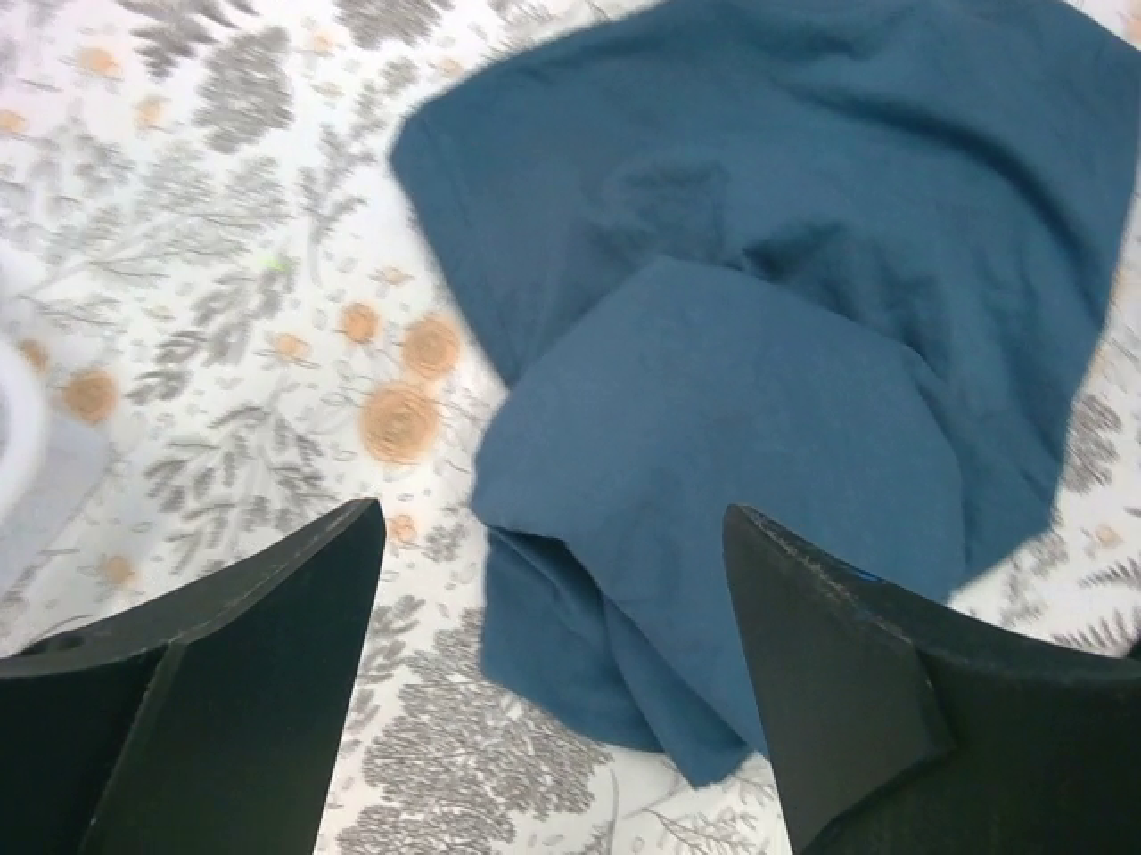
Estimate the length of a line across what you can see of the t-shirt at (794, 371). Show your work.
Physical span ≈ 28.6 cm
Edge pixels: (491, 426), (1103, 316)
Span in the image = √((1103 - 491)² + (426 - 316)²) = 622 px
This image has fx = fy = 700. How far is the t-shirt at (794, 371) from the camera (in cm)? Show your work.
Distance = focal length × physical span / span in the image = 700 × 28.6 / 622 = 32.2 cm
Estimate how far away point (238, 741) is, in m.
0.085
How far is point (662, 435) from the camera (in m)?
0.265
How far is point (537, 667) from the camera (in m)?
0.322
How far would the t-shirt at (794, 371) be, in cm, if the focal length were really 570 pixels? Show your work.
Distance = focal length × physical span / span in the image = 570 × 28.6 / 622 = 26.2 cm
